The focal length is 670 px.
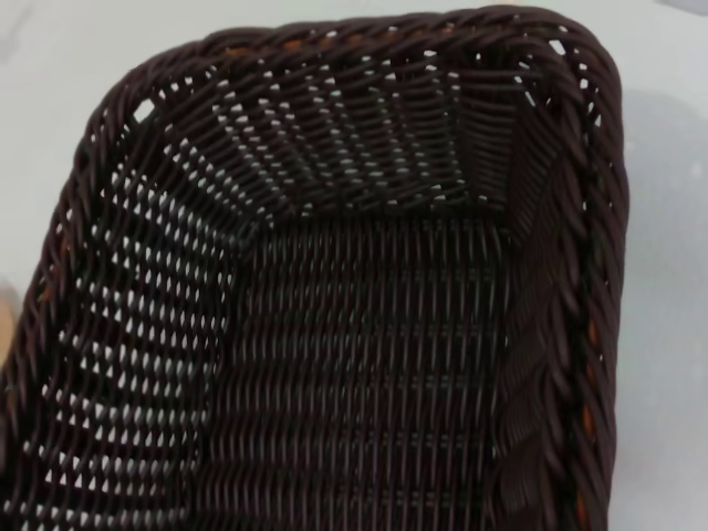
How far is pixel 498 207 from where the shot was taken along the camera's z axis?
0.958 ft

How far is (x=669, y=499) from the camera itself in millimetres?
242

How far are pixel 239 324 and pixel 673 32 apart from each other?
24.0 centimetres

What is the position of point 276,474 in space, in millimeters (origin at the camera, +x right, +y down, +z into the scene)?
(-38, 91, 296)

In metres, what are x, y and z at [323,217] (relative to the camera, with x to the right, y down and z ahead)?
(-0.019, -0.025, 0.331)

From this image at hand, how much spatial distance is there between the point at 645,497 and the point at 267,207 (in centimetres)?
20.4

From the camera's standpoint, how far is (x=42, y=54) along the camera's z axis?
1.555 ft

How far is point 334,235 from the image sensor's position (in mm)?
329

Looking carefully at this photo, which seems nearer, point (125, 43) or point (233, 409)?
point (233, 409)

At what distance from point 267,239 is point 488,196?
115 mm

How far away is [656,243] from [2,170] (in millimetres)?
397

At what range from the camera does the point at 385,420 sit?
11.27 inches

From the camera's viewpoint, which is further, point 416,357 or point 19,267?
point 19,267

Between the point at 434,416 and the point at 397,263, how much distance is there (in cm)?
7.3

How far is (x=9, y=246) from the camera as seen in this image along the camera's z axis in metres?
0.416

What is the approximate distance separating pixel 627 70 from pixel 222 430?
0.810 ft

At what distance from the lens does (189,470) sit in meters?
0.308

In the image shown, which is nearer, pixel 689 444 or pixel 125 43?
pixel 689 444

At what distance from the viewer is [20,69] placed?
47.8 centimetres

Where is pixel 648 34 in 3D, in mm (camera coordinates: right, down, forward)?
(128, -104, 302)

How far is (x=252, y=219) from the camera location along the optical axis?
0.332 meters
